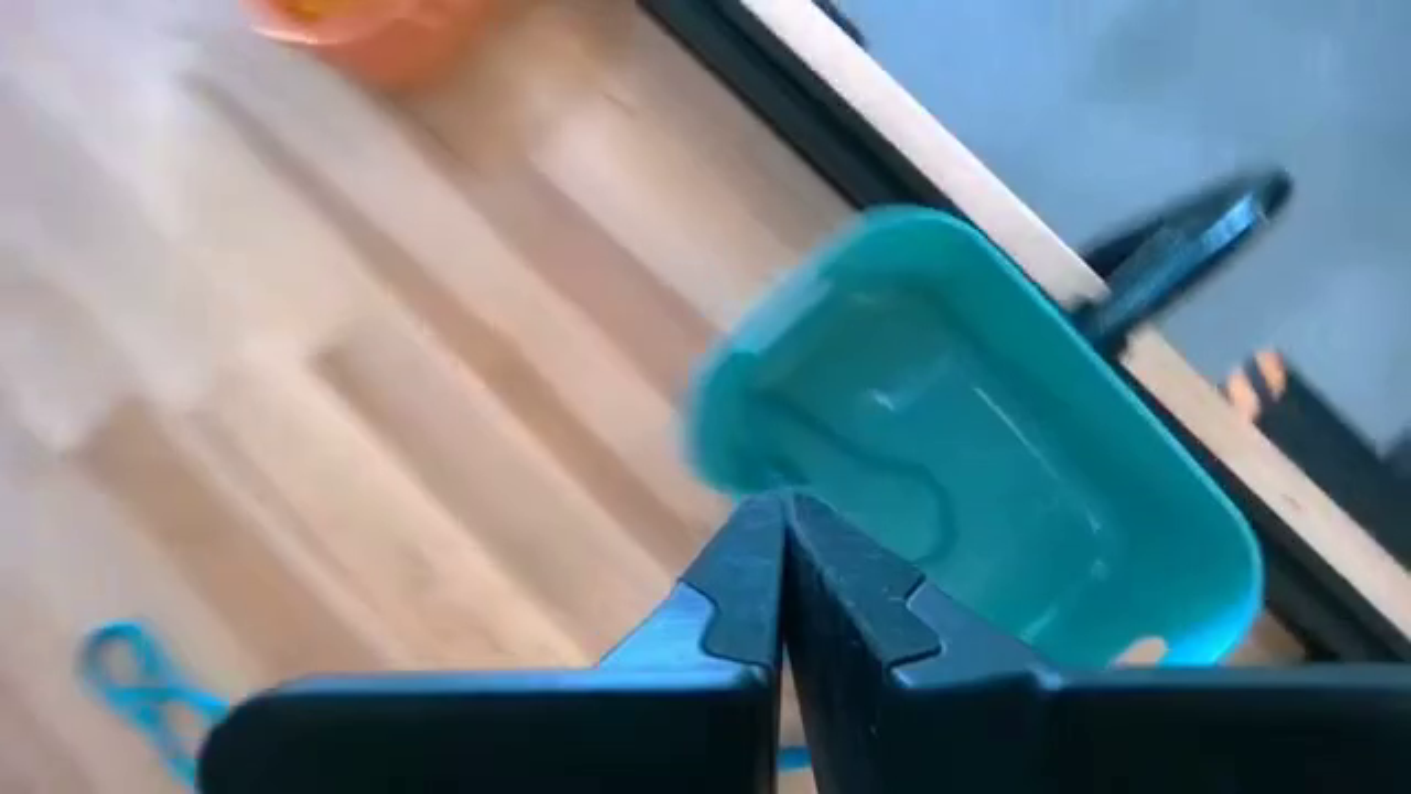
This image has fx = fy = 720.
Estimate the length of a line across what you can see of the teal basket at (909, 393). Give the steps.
Real size ≈ 15.3 cm
Opposite edges: (755, 311), (1259, 570)
Size in the image = √((1259 − 755)² + (570 − 311)²) = 567 px
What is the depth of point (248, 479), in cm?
26.6
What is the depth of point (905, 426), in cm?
25.0
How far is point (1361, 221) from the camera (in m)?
0.643
